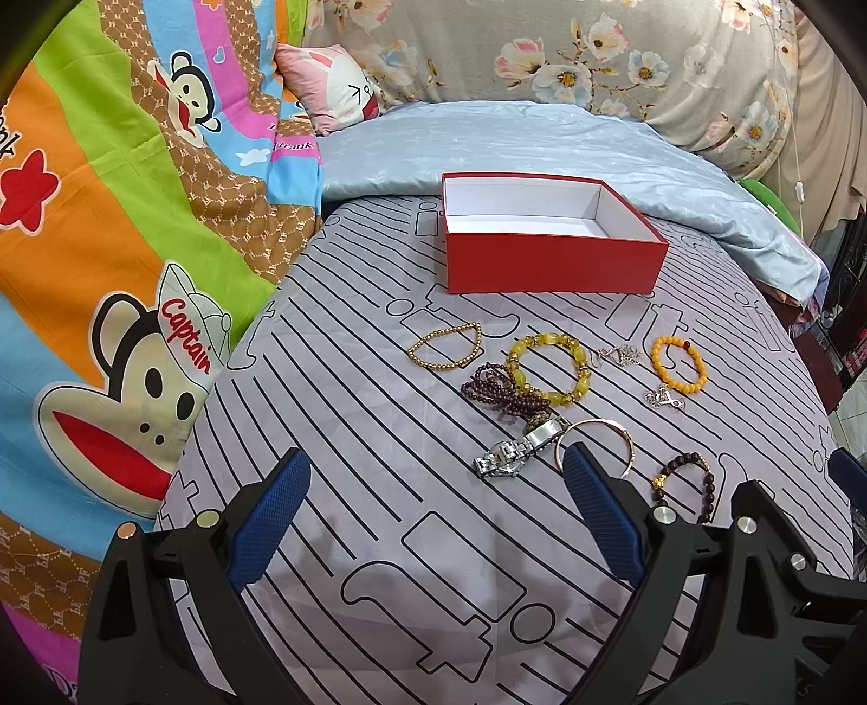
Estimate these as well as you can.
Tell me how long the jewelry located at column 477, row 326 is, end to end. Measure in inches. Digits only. 2.4
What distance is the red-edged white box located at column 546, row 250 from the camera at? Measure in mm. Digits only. 278
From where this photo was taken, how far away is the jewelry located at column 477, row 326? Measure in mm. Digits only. 287
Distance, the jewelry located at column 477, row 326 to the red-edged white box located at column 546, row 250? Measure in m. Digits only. 0.094
